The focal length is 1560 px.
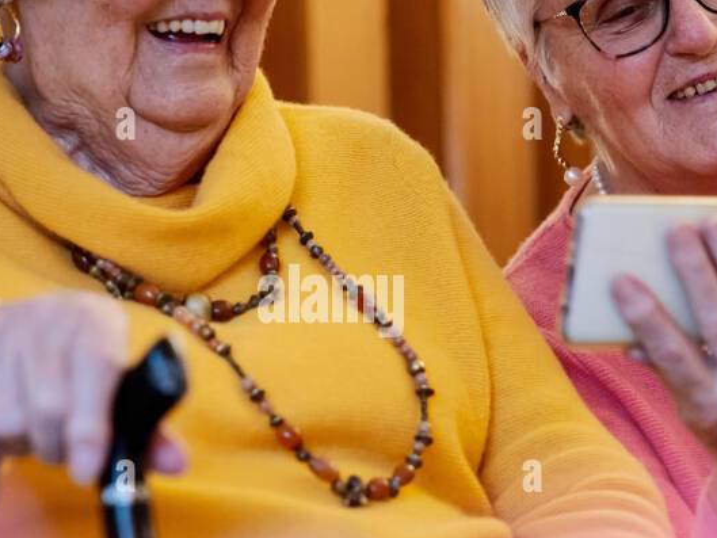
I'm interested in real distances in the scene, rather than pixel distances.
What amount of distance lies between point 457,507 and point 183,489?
0.18 m

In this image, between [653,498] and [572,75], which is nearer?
[653,498]

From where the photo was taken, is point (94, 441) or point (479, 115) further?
point (479, 115)

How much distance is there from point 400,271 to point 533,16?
0.27 m

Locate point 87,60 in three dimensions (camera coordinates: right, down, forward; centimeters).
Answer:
(-16, -12, 93)

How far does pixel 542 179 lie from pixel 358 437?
2.48 feet

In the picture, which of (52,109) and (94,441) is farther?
(52,109)

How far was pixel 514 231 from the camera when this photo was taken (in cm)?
160

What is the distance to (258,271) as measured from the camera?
94 centimetres

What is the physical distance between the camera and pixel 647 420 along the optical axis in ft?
3.47

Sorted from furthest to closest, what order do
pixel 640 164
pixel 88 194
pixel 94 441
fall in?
pixel 640 164 > pixel 88 194 > pixel 94 441

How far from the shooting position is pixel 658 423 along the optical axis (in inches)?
41.5

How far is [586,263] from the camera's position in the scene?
77 centimetres

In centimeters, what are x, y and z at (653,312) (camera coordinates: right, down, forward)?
(15, 2, 78)

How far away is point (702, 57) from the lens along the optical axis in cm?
108

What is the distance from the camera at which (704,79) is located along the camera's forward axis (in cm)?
109

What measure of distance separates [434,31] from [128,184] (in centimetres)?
67

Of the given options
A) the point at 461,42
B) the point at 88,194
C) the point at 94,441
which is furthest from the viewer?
the point at 461,42

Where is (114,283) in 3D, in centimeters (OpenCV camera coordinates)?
(-14, 1, 89)

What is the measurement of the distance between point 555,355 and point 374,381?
0.65 feet

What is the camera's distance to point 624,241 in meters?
0.77

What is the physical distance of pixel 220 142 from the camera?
0.97 meters

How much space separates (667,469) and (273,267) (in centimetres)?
31
